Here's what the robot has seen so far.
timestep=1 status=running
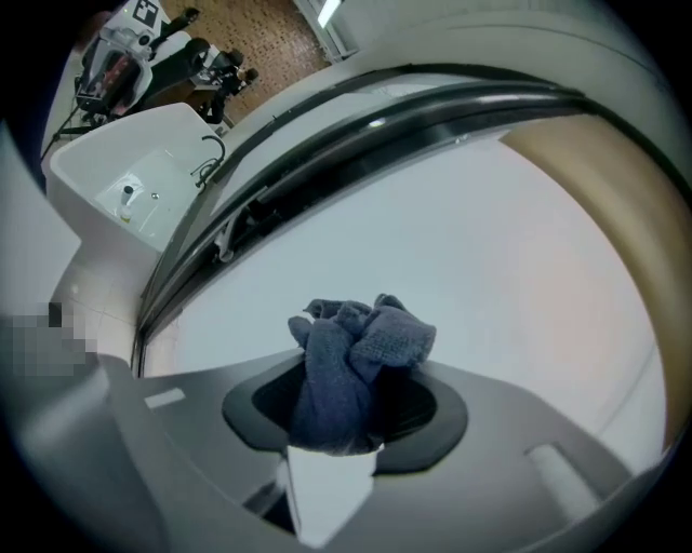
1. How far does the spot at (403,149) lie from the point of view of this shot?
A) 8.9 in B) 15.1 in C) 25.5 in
A
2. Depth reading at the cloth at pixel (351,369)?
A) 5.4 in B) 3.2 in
B
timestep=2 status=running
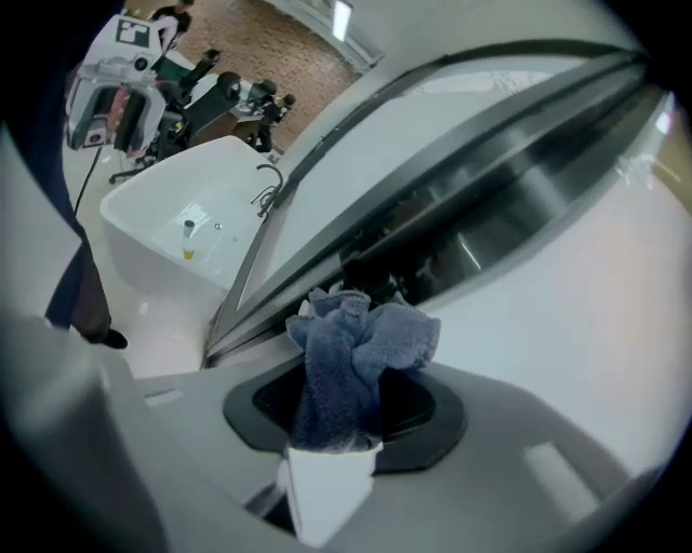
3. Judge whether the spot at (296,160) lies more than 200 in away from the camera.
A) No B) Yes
A
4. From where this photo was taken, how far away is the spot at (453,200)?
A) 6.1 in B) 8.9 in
A
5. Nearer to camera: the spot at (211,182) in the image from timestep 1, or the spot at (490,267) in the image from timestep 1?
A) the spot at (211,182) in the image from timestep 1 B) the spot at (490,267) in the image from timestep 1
B
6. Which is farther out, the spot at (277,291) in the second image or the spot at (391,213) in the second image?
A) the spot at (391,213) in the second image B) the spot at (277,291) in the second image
B
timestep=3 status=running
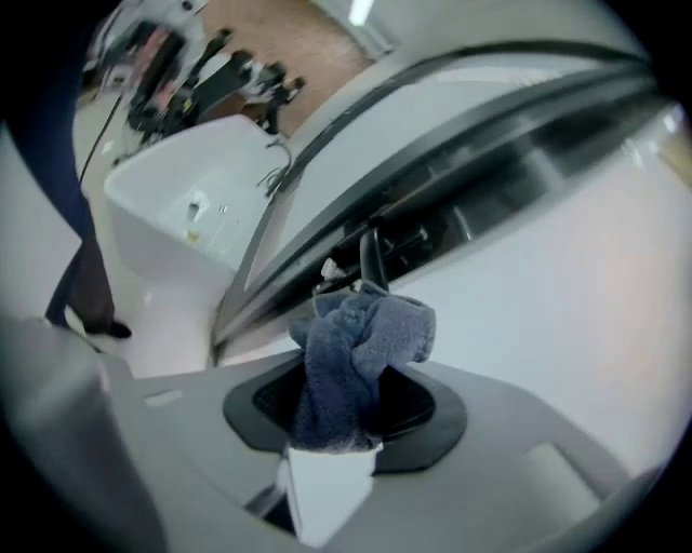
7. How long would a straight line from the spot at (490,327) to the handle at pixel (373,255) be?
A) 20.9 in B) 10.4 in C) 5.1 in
C
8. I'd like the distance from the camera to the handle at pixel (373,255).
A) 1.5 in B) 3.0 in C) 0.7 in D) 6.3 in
D
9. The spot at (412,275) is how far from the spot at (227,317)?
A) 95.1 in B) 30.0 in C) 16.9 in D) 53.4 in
B
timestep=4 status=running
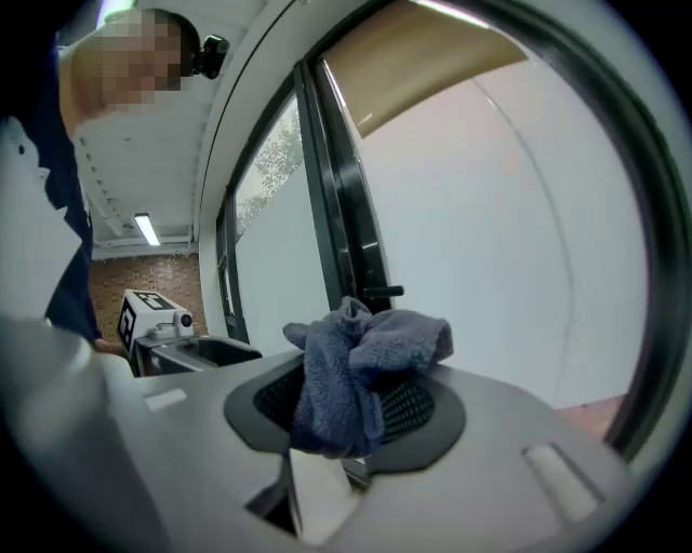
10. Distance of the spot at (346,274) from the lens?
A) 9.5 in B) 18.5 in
B
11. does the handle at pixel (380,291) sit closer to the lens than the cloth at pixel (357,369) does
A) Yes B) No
B
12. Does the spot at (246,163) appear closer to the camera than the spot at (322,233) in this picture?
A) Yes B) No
B
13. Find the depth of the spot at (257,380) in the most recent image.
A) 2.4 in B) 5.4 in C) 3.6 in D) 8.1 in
A
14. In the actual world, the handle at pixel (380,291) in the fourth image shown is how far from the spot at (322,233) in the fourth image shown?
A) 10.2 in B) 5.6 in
A
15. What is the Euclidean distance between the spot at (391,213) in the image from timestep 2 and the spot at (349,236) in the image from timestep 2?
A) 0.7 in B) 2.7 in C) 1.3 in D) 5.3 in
B
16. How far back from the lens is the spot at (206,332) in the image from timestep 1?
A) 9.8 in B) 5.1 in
A
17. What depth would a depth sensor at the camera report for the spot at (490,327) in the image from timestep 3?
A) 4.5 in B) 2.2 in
A
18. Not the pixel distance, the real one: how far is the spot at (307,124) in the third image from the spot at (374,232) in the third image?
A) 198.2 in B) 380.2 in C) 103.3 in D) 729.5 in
C
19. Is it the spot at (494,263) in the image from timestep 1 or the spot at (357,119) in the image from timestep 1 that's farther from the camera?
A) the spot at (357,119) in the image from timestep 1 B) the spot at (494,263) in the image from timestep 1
A
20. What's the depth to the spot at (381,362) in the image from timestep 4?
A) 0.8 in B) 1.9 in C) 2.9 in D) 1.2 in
C
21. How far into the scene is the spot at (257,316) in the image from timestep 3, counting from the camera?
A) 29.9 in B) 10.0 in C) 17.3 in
C
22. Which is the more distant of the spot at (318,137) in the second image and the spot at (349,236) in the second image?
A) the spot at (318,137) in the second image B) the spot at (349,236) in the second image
A
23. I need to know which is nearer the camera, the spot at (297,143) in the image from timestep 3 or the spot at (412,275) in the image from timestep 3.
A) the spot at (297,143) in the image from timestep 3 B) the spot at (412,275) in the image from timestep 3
B
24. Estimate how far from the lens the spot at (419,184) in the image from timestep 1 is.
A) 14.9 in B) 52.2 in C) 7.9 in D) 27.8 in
C
